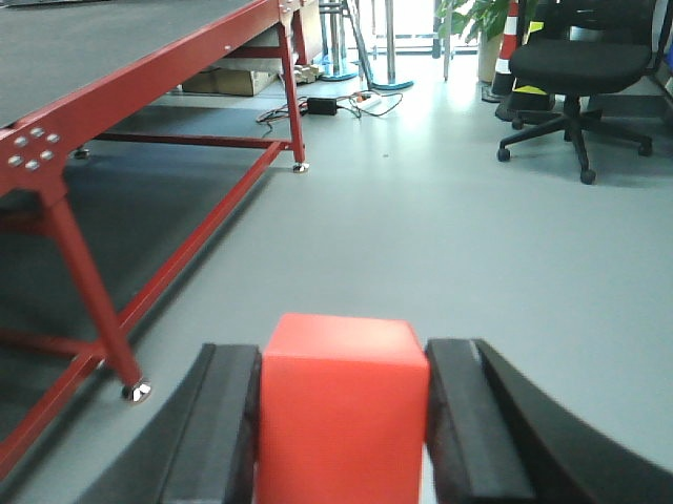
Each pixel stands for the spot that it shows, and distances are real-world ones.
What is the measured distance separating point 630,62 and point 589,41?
32.0cm

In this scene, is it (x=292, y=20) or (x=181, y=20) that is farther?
(x=292, y=20)

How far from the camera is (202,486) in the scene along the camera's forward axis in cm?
7.4

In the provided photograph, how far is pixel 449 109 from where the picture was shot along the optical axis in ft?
9.314

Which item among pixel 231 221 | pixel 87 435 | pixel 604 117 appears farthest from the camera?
pixel 604 117

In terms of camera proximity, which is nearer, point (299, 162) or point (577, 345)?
point (577, 345)

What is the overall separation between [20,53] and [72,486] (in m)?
1.148

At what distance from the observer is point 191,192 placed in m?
2.296

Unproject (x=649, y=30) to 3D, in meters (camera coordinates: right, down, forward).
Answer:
(1.254, -0.808, 2.102)

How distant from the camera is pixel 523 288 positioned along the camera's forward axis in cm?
159.4

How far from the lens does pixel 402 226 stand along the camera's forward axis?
1937 millimetres

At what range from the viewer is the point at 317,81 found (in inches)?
135.38

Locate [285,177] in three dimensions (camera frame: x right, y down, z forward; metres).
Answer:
(-0.235, -0.245, 2.352)

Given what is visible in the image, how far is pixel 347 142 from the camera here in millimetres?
2611

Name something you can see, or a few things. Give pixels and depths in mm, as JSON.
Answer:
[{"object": "magnetic block", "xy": [342, 421], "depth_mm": 99}, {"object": "red bench", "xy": [159, 79], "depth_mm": 1325}]

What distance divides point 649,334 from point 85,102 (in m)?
1.497

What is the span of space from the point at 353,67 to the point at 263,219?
6.069ft

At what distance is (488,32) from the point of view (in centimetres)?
279.1
